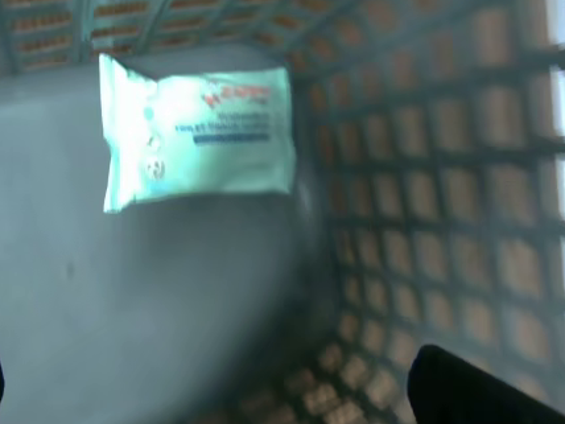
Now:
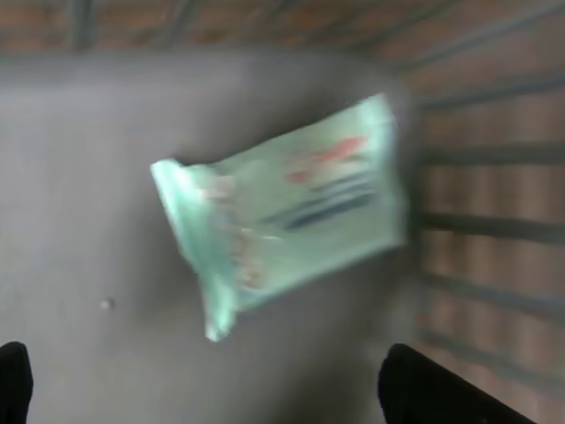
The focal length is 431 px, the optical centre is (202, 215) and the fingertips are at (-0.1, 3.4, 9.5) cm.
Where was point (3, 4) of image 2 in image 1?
out of view
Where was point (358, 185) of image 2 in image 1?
[258, 124]
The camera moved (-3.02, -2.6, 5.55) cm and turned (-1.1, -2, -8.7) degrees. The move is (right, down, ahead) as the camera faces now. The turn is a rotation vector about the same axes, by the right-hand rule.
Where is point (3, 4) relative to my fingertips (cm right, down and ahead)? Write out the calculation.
In image 1: out of view, so can't triangulate
Estimated depth ≈ 12.8 cm
Right of the camera ≈ -6.0 cm
Down from the camera ≈ -6.4 cm
From the fingertips = (right, down, depth) − fingertips = (-6.0, -6.4, 12.8) − (-0.1, 3.4, 9.5) = (-5.9, -9.8, 3.3) cm
Between the fingers? no
